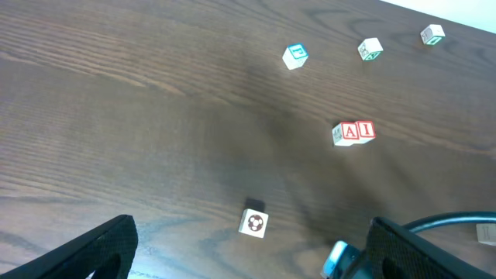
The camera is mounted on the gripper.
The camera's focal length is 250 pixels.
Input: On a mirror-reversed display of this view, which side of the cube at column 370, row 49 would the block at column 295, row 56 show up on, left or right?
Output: right
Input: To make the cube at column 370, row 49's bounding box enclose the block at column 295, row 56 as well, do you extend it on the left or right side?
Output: left
